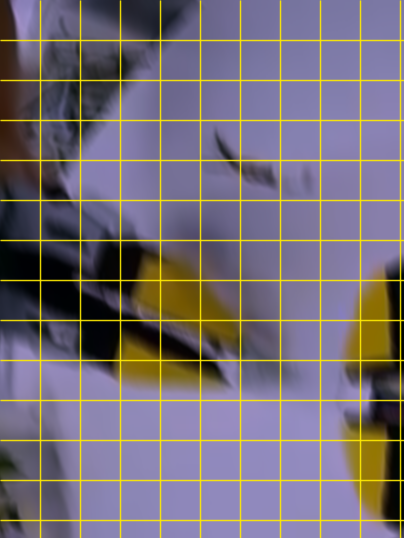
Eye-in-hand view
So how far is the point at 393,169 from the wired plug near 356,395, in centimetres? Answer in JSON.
{"value_cm": 7.9}
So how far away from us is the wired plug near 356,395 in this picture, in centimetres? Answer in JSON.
{"value_cm": 12.0}
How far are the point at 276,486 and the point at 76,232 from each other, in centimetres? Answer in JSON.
{"value_cm": 14.4}
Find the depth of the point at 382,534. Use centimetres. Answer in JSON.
{"value_cm": 10.6}
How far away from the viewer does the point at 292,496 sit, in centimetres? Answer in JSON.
{"value_cm": 14.9}
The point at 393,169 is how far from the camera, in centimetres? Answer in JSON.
{"value_cm": 13.2}
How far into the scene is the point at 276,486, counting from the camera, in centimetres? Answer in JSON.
{"value_cm": 15.8}
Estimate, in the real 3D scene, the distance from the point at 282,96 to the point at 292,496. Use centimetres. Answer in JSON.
{"value_cm": 18.5}
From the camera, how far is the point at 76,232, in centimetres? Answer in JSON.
{"value_cm": 18.1}
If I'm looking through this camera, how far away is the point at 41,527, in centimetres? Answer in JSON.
{"value_cm": 53.7}
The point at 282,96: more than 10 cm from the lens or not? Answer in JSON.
{"value": true}
